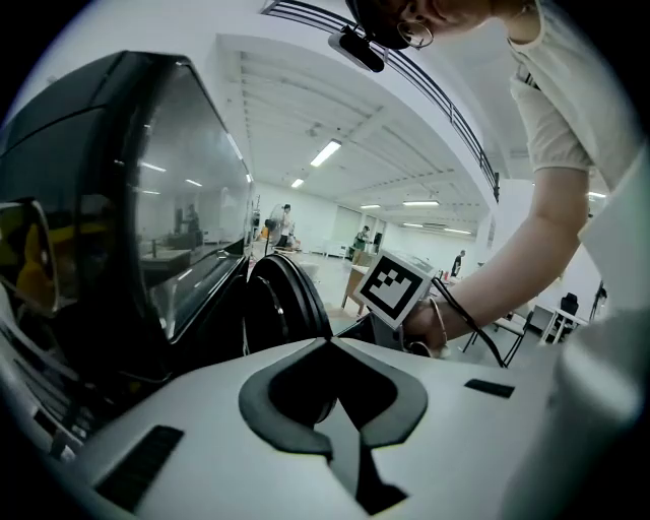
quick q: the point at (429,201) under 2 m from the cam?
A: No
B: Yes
A
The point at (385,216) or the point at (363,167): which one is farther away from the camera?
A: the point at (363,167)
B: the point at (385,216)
B
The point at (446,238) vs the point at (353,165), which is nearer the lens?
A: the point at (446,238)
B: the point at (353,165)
B
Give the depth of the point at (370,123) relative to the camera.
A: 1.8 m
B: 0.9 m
A
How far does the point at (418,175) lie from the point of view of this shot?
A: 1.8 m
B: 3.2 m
B
